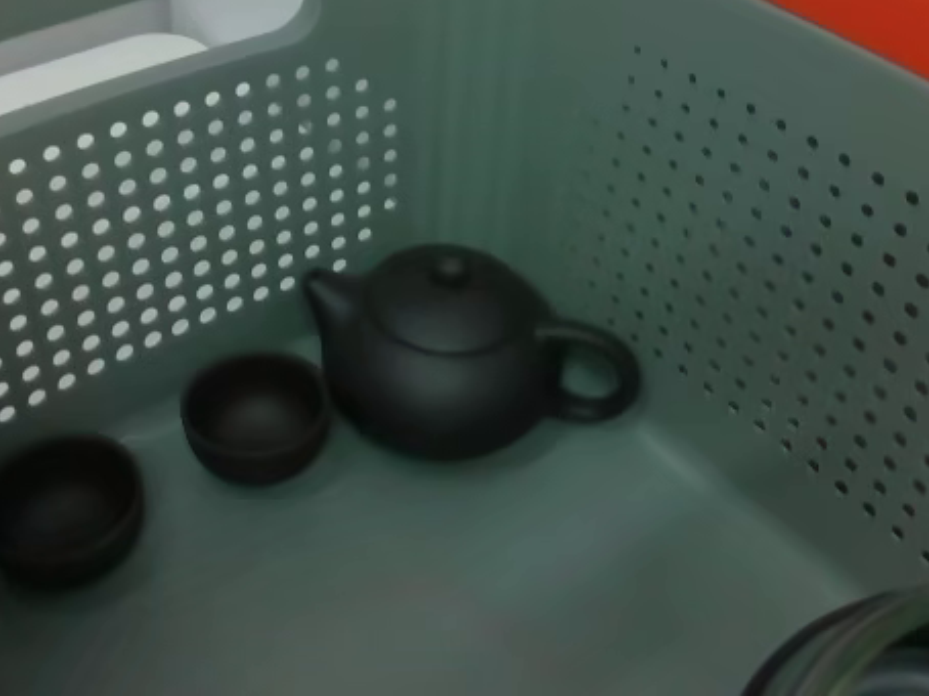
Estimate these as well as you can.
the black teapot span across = 86 mm.
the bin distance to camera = 356 mm.
